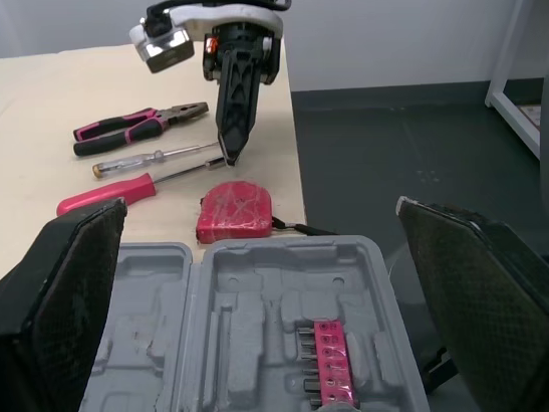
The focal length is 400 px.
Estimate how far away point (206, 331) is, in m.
0.230
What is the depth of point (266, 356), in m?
0.226
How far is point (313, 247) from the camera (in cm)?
27.0
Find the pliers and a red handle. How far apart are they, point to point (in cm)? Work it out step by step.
Pliers: at (112, 133), depth ≈ 45.5 cm
Red handle: at (132, 190), depth ≈ 35.5 cm
Offset across the image ≈ 7.8 cm
Depth offset = 45.5 - 35.5 = 10.0 cm
Straight-line distance = sqrt(offset across the image^2 + depth offset^2) = sqrt(7.8^2 + 10.0^2) = 12.7 cm
